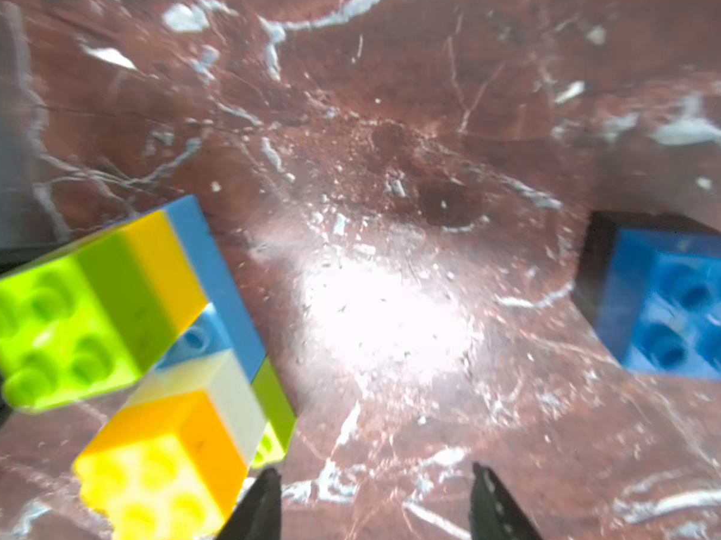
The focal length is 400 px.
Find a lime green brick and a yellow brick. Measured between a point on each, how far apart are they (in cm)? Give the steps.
Lime green brick: pixel (71, 325), depth ≈ 9.1 cm
Yellow brick: pixel (162, 471), depth ≈ 10.4 cm
Offset in the image plane ≈ 4.0 cm
Depth offset = 10.4 - 9.1 = 1.3 cm
Distance = √(offset in the image plane² + depth offset²) = √(4.0² + 1.3²) = 4.2 cm
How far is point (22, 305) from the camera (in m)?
0.089
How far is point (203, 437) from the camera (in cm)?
11.1
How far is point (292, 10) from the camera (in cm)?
11.9
